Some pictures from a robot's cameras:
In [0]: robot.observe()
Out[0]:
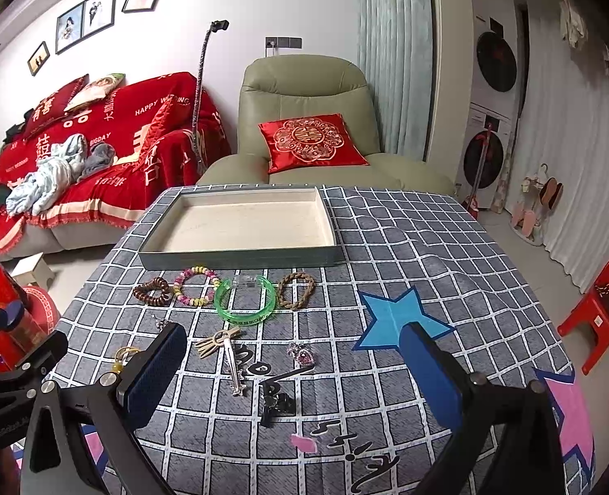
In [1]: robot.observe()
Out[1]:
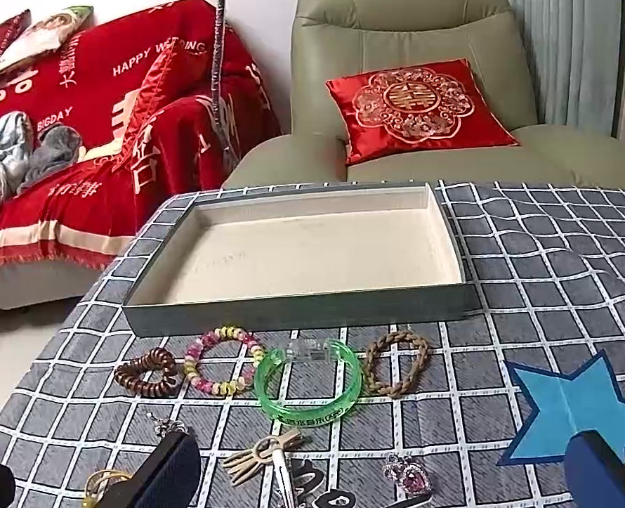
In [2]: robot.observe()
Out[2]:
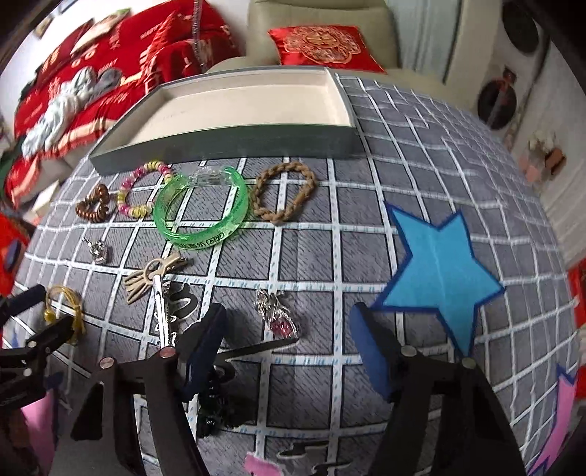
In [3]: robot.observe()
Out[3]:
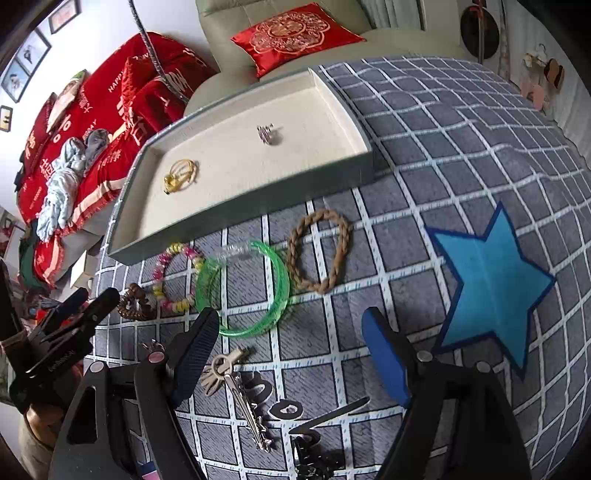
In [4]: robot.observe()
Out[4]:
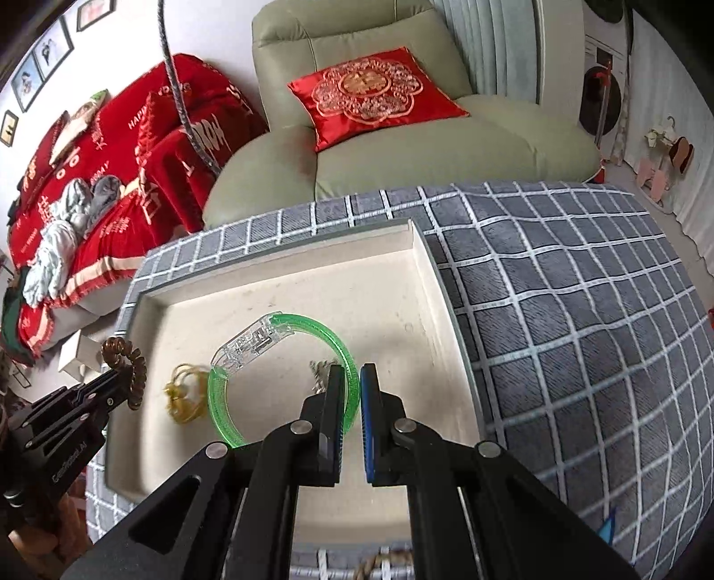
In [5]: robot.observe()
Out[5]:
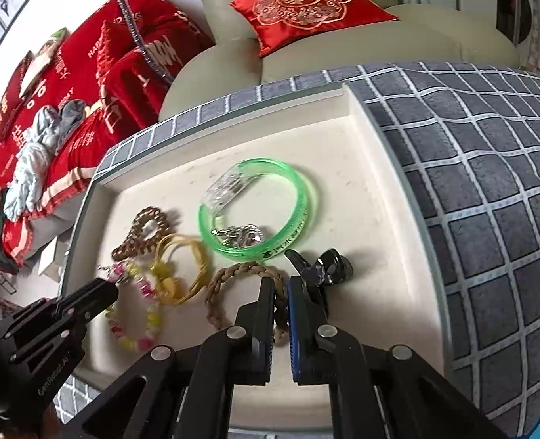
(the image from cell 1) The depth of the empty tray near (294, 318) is 339 millimetres.
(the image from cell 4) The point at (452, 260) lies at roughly 214 millimetres from the camera.
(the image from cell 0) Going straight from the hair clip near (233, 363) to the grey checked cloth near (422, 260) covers 306 millimetres.
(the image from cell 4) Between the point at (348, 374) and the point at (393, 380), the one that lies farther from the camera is the point at (393, 380).
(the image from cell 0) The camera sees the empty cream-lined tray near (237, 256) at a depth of 329 millimetres.
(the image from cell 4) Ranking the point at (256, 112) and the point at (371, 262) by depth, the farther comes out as the point at (256, 112).
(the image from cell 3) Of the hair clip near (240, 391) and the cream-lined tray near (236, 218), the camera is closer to the hair clip.
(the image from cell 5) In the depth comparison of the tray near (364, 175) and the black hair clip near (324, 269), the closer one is the black hair clip.
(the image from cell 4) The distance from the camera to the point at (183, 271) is 292 millimetres.
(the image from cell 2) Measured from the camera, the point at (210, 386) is 97 millimetres away.
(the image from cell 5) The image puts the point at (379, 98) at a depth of 187 millimetres.
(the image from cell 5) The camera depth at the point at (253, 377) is 61 millimetres.
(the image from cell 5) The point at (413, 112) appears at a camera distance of 168 millimetres.
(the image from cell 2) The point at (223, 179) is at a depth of 173 millimetres.
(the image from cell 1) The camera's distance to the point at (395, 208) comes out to 504 millimetres.
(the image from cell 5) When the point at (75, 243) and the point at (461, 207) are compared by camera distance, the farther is the point at (75, 243).
